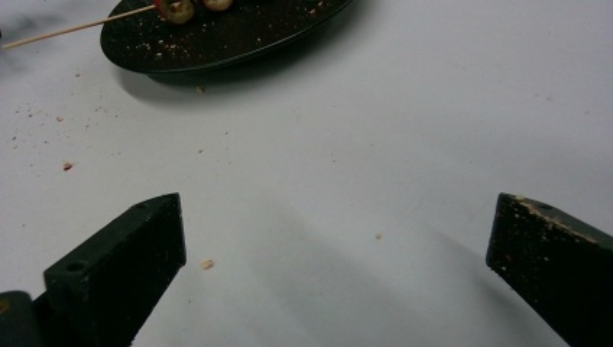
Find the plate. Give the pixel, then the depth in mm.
(217, 44), 211 mm
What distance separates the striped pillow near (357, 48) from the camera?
This photo doesn't show any striped pillow.
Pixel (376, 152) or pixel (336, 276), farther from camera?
Pixel (376, 152).
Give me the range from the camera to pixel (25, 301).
52 mm.
